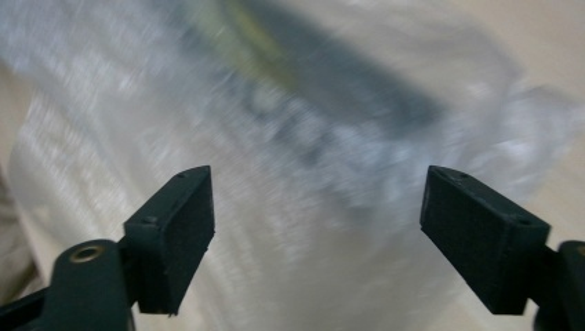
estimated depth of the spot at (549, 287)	65 millimeters.
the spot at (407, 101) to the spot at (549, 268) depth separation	168 millimeters.
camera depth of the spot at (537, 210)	200 millimeters.
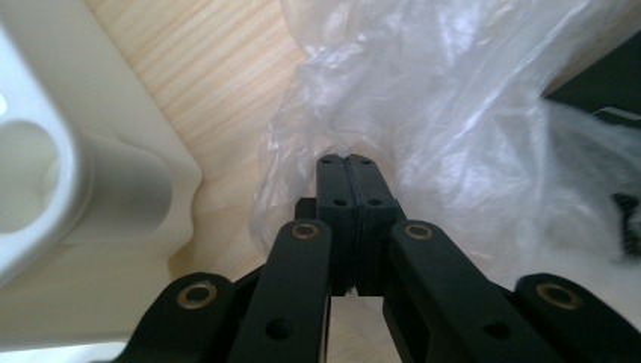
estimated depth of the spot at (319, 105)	108 millimeters.
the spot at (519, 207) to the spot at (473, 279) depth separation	33 millimeters.
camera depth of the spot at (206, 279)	64 millimeters.
